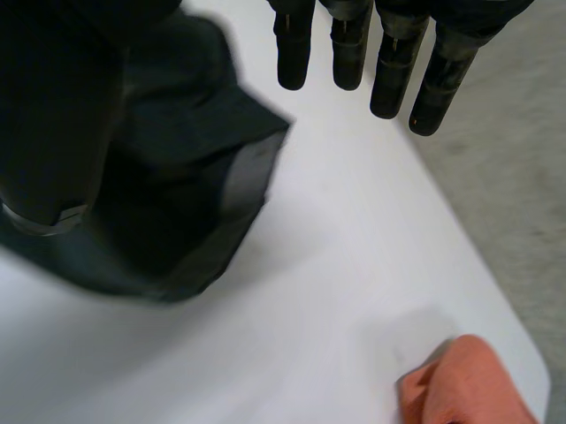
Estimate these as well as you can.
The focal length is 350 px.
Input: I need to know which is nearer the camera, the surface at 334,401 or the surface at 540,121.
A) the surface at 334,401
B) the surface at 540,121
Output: A
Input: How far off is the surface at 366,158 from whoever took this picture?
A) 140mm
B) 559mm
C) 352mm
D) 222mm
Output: B
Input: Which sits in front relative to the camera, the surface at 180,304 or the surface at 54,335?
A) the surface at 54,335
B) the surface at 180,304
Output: A
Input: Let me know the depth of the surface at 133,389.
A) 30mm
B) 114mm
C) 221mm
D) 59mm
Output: C
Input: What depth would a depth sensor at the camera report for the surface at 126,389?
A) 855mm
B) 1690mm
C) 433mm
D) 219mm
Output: D
